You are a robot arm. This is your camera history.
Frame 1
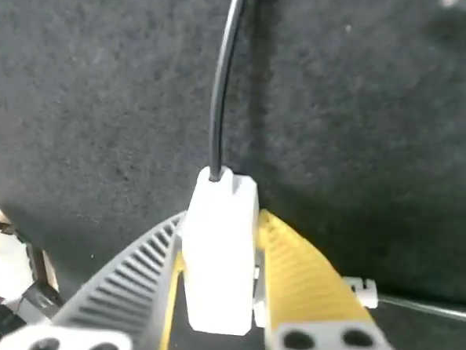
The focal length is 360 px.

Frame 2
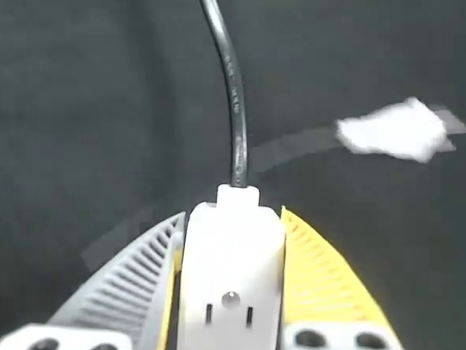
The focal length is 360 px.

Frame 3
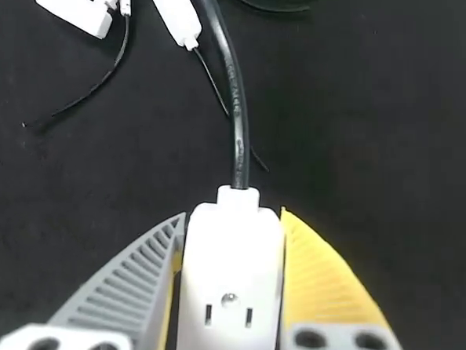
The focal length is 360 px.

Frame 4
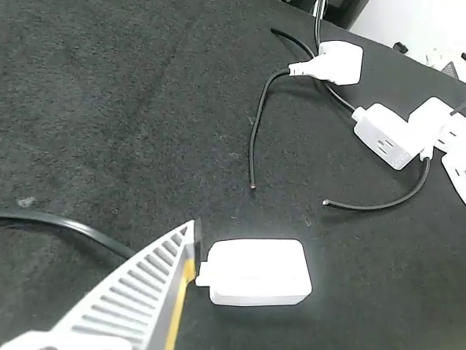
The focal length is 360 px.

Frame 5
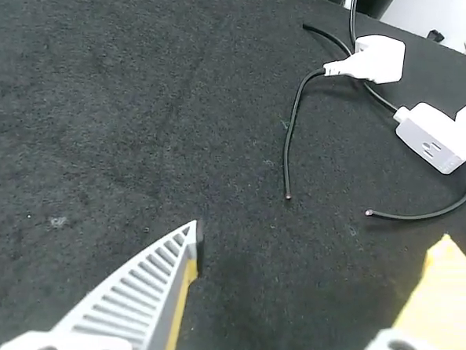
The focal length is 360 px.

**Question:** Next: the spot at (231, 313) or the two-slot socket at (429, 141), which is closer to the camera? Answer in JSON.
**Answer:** {"estimate": "spot at (231, 313)"}

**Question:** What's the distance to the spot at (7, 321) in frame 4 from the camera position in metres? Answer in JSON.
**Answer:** {"estimate_m": 0.149}

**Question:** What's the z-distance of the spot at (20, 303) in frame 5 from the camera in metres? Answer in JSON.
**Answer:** {"estimate_m": 0.151}

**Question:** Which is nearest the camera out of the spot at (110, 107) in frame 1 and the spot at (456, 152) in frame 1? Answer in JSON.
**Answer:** {"estimate": "spot at (456, 152) in frame 1"}

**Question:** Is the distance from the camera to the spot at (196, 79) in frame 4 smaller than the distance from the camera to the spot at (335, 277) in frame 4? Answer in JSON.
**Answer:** {"estimate": false}

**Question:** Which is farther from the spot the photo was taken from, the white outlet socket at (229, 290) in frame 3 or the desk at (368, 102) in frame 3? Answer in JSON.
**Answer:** {"estimate": "desk"}

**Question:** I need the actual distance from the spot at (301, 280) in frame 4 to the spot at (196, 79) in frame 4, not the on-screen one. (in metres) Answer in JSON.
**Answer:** {"estimate_m": 0.162}

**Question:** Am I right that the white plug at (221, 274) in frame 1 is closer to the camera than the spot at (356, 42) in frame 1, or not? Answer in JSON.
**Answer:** {"estimate": false}

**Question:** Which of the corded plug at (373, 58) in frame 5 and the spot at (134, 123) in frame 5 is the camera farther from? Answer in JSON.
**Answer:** {"estimate": "corded plug at (373, 58) in frame 5"}

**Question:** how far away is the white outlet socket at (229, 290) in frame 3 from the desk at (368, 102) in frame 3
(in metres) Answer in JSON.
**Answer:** {"estimate_m": 0.319}

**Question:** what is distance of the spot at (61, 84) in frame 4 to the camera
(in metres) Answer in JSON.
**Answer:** {"estimate_m": 0.223}

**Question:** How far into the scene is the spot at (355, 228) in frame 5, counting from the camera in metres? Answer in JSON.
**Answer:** {"estimate_m": 0.220}

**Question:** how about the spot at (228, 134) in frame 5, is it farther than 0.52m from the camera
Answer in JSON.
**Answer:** {"estimate": false}

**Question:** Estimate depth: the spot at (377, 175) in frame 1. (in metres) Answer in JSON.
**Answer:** {"estimate_m": 0.099}

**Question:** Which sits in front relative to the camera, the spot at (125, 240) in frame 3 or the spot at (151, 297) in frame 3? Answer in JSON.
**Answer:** {"estimate": "spot at (151, 297) in frame 3"}

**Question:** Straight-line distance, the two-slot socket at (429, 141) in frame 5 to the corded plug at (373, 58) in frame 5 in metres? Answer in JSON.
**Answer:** {"estimate_m": 0.073}

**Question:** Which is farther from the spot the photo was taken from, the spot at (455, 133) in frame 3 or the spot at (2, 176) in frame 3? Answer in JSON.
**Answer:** {"estimate": "spot at (455, 133) in frame 3"}

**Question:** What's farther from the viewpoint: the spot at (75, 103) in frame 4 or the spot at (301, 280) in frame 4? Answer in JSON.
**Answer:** {"estimate": "spot at (75, 103) in frame 4"}

